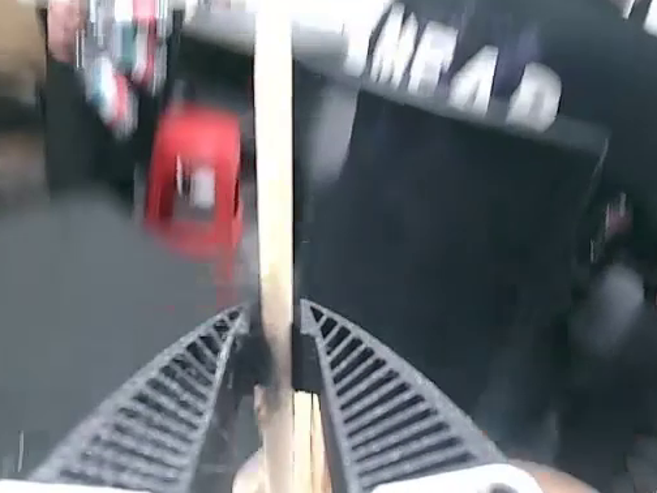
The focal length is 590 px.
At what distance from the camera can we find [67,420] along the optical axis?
431 millimetres

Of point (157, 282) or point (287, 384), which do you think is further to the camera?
point (157, 282)

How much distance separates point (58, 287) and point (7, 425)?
0.521 ft

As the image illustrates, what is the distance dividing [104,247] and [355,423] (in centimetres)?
56.5

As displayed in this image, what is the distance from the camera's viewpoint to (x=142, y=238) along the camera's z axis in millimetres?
633

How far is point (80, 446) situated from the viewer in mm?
84

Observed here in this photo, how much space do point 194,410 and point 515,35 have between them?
1.807 ft

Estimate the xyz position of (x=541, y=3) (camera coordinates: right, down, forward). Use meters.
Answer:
(0.202, -0.231, 0.557)

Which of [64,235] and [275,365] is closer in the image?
[275,365]

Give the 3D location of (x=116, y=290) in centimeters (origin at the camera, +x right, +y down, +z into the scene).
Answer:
(-19.9, 4.1, 55.6)

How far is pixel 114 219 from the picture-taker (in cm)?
65.2

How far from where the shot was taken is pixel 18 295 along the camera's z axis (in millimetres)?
528

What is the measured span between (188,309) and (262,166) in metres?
0.455

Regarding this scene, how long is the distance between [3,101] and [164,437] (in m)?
1.929

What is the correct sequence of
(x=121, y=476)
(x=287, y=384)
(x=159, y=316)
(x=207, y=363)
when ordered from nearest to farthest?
(x=121, y=476) → (x=207, y=363) → (x=287, y=384) → (x=159, y=316)

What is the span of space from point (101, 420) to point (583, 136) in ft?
1.846

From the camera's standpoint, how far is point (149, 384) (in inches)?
3.80

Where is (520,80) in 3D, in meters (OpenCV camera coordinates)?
(0.182, -0.158, 0.560)

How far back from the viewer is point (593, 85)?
553mm

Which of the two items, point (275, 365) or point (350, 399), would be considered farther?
point (275, 365)

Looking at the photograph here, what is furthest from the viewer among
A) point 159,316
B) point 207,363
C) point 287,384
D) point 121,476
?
point 159,316

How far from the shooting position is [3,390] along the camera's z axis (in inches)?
17.30

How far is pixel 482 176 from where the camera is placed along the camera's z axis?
589mm
